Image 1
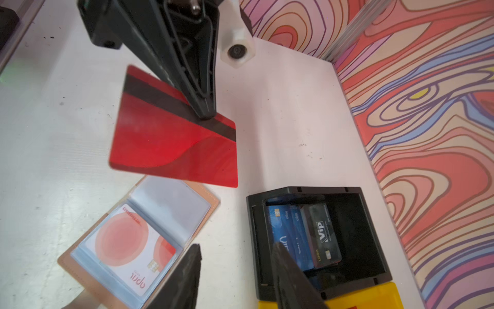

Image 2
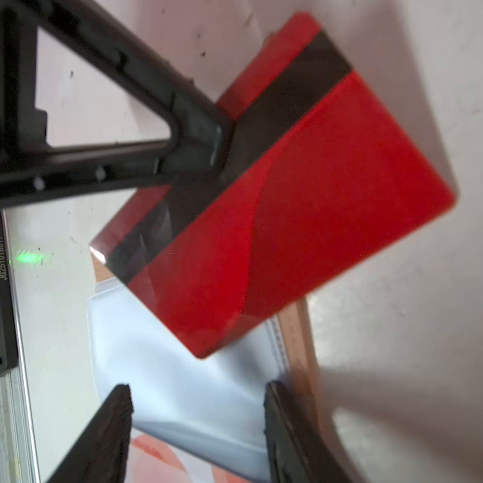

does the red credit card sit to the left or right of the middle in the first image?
Left

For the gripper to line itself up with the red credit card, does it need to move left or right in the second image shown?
Right

